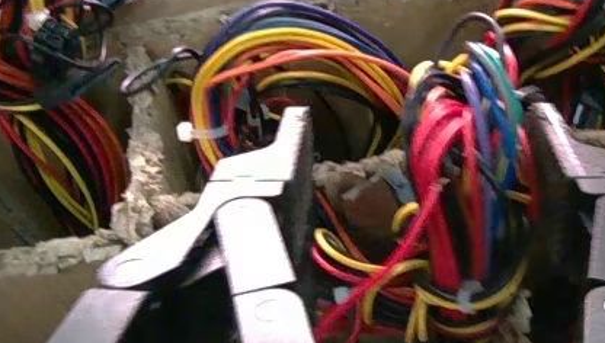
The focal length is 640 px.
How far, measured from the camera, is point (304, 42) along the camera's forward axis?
0.192 metres

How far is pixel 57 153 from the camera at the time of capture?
0.767 feet

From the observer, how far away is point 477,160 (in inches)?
5.46

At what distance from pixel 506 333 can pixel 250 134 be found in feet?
0.320

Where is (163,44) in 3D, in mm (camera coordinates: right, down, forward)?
(-49, -46, 231)

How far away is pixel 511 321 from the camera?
0.158 metres

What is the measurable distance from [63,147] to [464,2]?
15.3 centimetres

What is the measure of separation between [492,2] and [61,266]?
163mm

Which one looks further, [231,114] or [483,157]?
[231,114]

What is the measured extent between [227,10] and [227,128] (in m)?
0.052

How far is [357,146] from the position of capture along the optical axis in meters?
0.227

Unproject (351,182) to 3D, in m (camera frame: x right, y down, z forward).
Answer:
(0.014, 0.003, 0.184)

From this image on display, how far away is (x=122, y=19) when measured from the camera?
0.226 metres

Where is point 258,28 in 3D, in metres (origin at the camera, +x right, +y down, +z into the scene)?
(-0.013, -0.043, 0.190)

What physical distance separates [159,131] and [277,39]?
5.0 cm

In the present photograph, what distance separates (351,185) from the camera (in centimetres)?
18.5

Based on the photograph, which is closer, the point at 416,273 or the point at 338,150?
the point at 416,273

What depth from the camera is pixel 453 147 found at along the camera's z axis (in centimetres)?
14.3

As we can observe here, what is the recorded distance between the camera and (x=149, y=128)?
0.207 m
